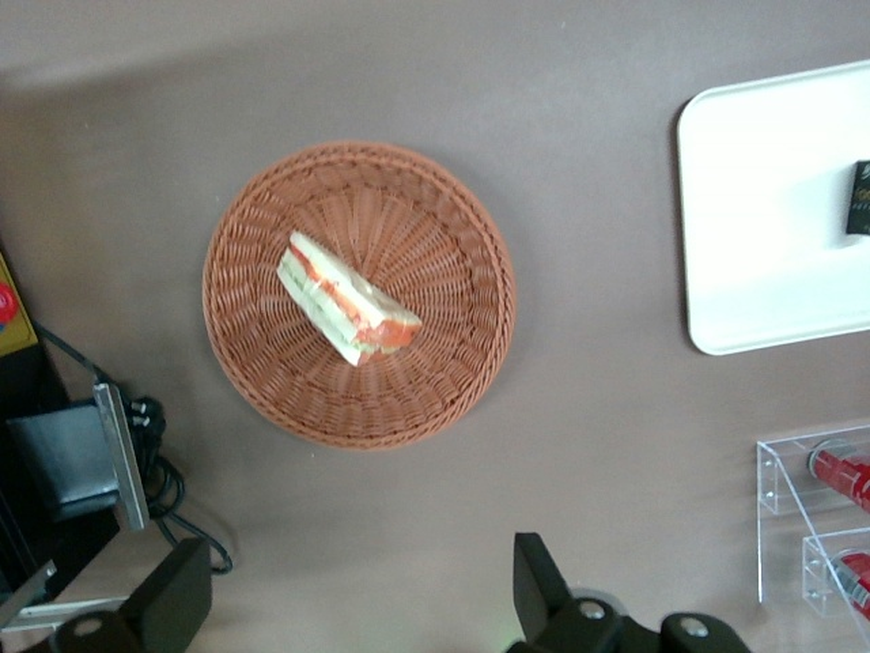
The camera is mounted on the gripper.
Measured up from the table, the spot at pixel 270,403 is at 5.0 centimeters.
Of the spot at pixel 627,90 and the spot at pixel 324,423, the spot at pixel 627,90 is lower.
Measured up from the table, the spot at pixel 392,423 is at 4.0 centimeters.
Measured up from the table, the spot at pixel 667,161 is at 0.0 centimeters.
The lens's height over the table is 54.6 centimeters.
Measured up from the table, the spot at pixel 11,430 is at 6.4 centimeters.
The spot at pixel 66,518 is 6.8 centimeters above the table.
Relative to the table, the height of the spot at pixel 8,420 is 6.4 centimeters.
